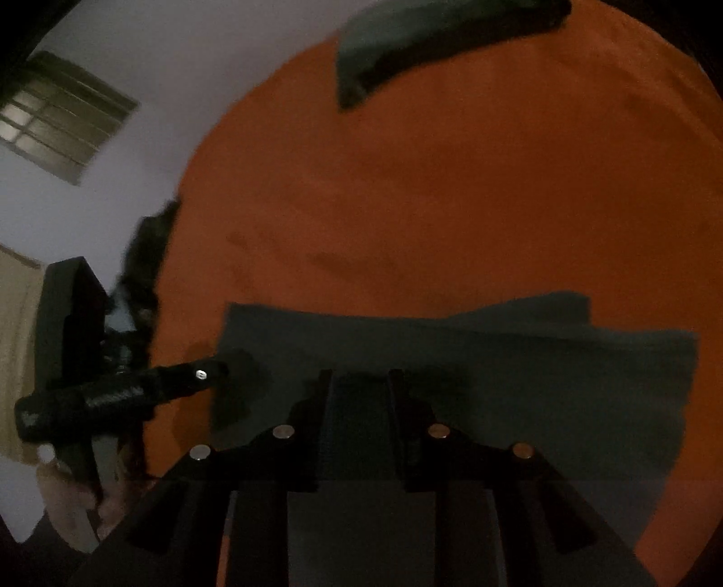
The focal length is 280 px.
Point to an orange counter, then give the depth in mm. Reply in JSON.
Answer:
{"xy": [452, 181], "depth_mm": 210}

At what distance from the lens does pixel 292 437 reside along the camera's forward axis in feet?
0.270

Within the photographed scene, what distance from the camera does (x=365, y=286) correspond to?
0.234 meters

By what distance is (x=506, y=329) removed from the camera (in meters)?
0.160

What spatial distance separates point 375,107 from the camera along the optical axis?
0.291 meters

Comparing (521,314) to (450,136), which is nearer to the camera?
(521,314)

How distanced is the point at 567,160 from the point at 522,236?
0.086 m

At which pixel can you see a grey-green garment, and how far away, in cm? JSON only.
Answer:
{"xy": [497, 361], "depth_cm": 15.9}

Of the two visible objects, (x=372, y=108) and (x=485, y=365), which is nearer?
(x=485, y=365)

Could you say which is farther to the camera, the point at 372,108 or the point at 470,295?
the point at 372,108

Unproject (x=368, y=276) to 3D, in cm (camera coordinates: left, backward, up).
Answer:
(-0.8, -23.5, 2.4)

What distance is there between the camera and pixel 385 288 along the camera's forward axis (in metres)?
0.223

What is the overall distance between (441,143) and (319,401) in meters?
0.245

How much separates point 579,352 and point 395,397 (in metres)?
0.123

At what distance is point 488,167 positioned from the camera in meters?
0.194

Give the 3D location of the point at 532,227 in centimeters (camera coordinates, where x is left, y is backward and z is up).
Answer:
(-12.4, -16.6, 5.5)

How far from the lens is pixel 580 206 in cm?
14.4

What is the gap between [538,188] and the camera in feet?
0.546

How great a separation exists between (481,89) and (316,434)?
13.23 inches
